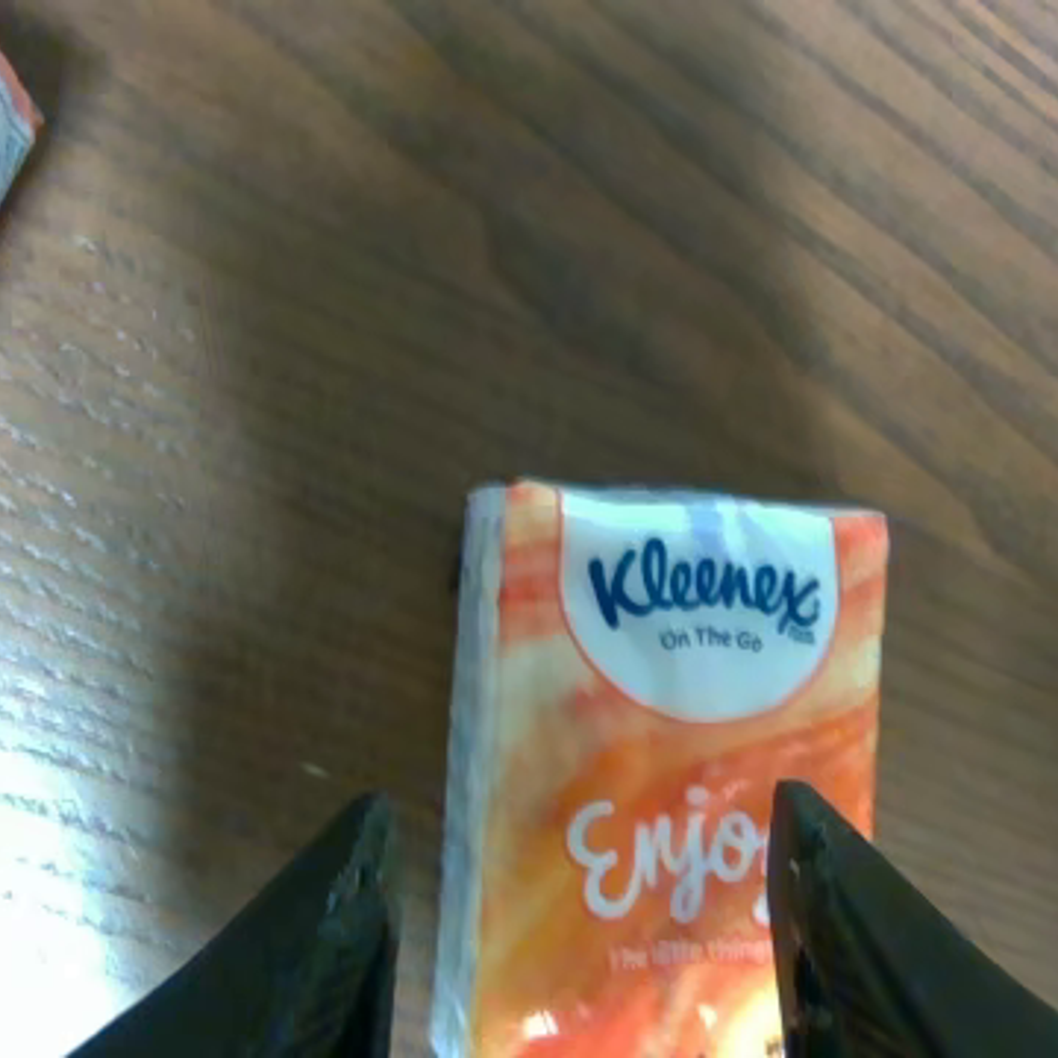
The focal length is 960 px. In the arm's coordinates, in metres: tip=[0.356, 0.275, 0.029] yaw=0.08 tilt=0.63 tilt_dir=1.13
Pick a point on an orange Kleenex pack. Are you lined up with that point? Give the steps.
Orange Kleenex pack: at (662, 706)
Spot straight below the gripper: (543, 859)
Error right in the image ≈ 0.013 m
Error up in the image ≈ 0.016 m
Image right, in the arm's axes = (cos(yaw), sin(yaw)) = (cos(0.08), sin(0.08)) = (0.997, 0.080)
Image up, in the arm's axes = (-sin(yaw), cos(yaw)) = (-0.080, 0.997)
Move = error right * image right + error up * image up = 0.013 * (0.997, 0.080) + 0.016 * (-0.080, 0.997) = (0.012, 0.017) m
New position = tip + move = (0.356, 0.275) + (0.012, 0.017) = (0.368, 0.292) m
Distance to move = sqrt(0.012^2 + 0.017^2) = 0.021 m
Lined up (within 0.02 m)? 0.021 >= 0.02, so no
